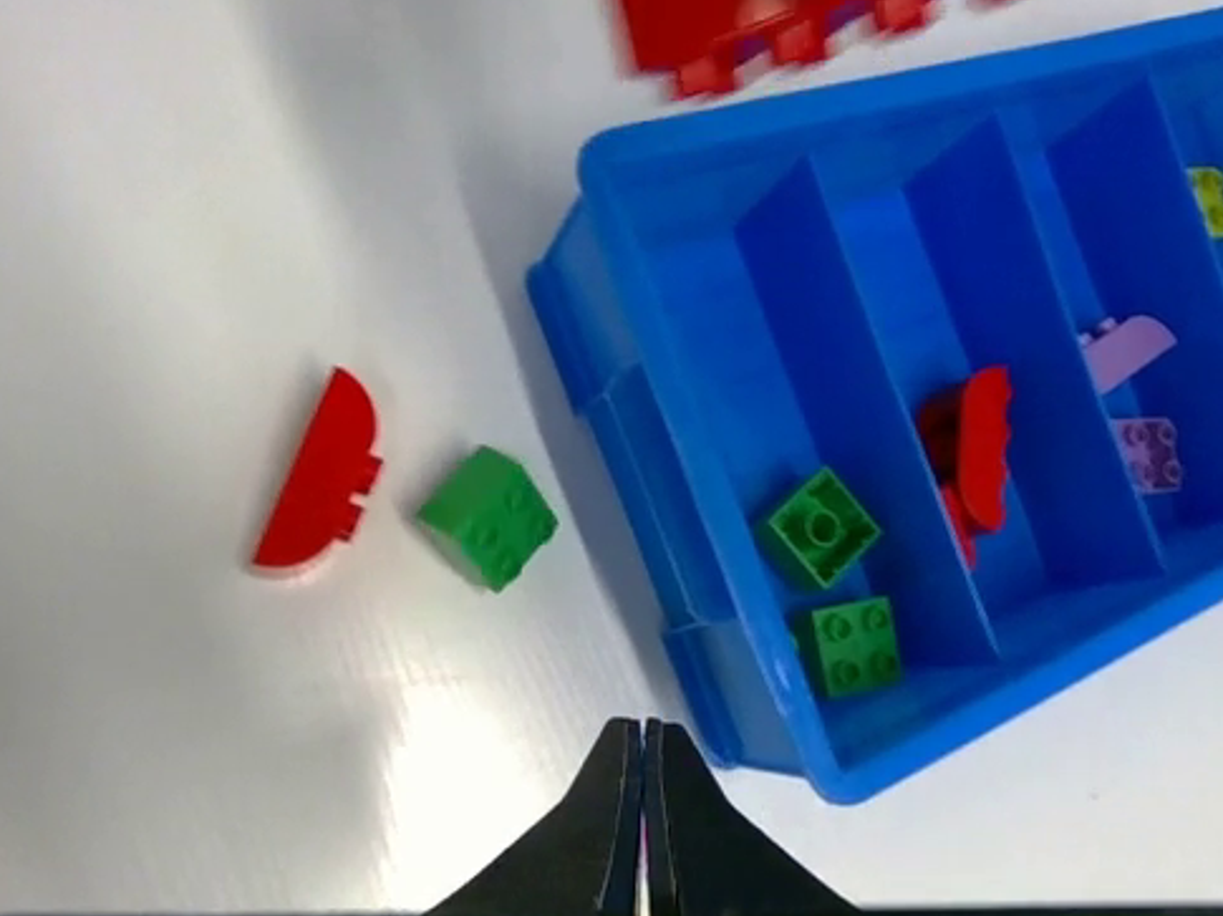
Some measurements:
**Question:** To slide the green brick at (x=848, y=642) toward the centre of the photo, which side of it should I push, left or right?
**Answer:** right

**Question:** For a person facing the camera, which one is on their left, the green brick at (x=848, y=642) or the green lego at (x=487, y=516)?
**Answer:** the green brick

